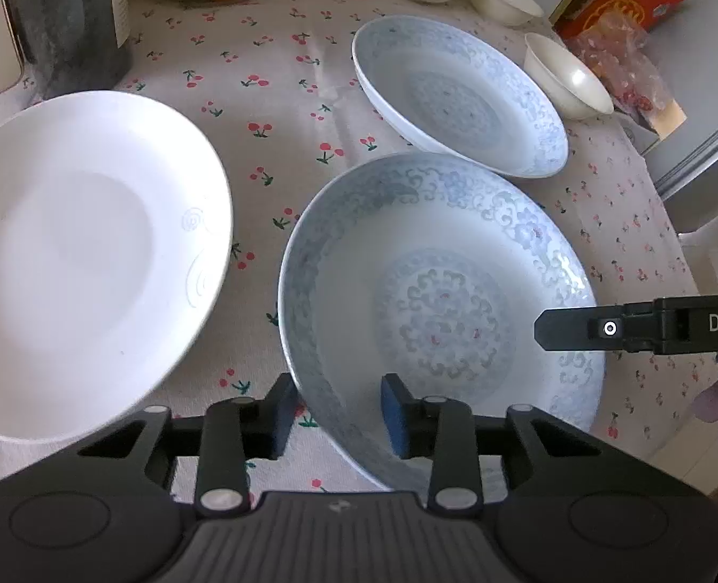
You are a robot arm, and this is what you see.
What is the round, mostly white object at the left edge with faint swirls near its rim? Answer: It is a white plate.
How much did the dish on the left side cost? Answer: I can't tell its price from the photo.
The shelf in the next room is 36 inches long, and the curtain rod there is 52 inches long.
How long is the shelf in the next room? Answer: 36 inches
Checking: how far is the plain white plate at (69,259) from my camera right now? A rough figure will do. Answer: I'd say 151 millimetres.
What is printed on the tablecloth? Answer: It has a scattered pattern of small red cherries with green leaves.
